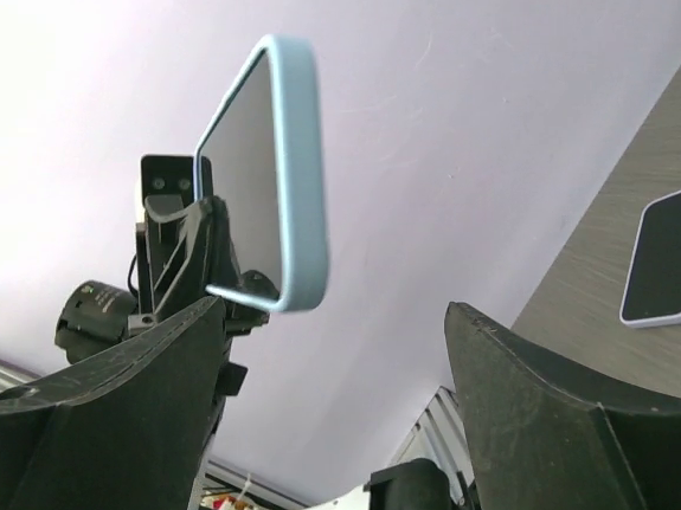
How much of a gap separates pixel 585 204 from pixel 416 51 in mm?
344

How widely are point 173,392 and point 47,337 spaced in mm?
754

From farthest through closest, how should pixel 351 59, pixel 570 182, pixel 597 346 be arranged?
1. pixel 570 182
2. pixel 351 59
3. pixel 597 346

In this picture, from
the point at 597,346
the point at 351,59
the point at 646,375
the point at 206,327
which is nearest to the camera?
the point at 206,327

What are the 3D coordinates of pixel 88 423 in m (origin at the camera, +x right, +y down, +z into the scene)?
(-0.039, 0.026, 0.072)

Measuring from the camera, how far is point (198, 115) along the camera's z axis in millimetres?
667

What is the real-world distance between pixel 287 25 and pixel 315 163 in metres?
0.608

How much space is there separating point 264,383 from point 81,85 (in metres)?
0.513

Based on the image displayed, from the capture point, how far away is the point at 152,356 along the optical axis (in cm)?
9.6

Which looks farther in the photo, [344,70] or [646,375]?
[344,70]

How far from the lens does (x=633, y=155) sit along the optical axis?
1.960 feet

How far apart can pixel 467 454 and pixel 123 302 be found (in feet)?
1.529

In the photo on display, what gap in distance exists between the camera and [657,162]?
547 mm

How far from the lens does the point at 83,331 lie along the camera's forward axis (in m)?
0.330

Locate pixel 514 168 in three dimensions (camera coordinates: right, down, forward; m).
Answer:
(0.259, -0.129, 0.690)

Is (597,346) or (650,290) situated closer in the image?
(650,290)

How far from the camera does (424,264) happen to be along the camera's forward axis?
0.709 m

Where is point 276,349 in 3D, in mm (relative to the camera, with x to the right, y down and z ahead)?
(-100, 148, 721)

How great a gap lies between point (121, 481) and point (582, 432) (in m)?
0.077

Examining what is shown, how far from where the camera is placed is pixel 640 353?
1.410 ft

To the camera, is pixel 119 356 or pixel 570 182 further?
pixel 570 182

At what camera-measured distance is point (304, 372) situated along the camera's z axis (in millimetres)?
730

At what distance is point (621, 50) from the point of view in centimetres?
66.6
